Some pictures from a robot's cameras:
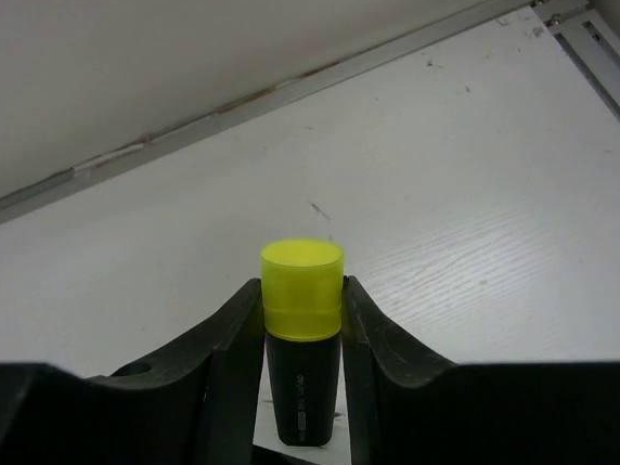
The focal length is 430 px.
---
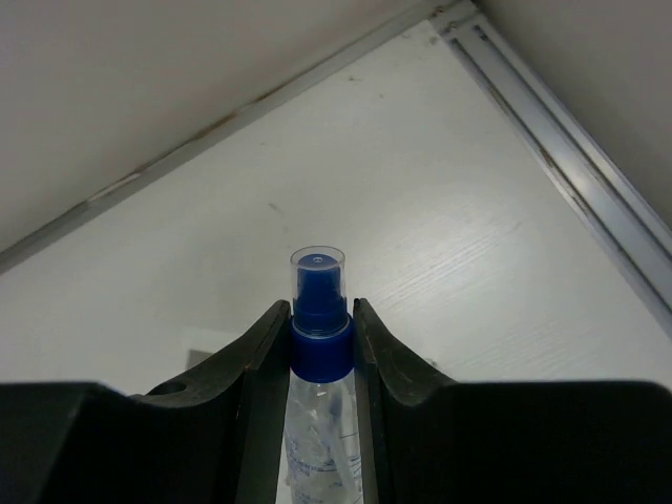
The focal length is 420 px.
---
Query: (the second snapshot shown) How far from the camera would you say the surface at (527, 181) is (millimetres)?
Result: 404mm
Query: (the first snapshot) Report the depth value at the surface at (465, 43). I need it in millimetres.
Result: 400mm
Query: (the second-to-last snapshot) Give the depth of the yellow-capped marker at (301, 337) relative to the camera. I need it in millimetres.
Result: 140mm
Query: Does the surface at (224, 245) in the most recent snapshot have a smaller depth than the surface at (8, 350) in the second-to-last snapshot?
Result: No
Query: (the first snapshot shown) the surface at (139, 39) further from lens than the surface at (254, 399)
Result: Yes
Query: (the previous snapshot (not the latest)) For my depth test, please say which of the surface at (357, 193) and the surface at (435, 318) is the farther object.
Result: The surface at (357, 193)
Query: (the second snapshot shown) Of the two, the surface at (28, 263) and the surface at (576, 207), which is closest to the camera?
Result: The surface at (576, 207)
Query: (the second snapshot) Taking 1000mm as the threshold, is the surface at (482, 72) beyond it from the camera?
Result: No
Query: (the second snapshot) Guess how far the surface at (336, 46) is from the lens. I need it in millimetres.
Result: 506mm
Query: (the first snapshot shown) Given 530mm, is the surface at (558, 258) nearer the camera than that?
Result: Yes
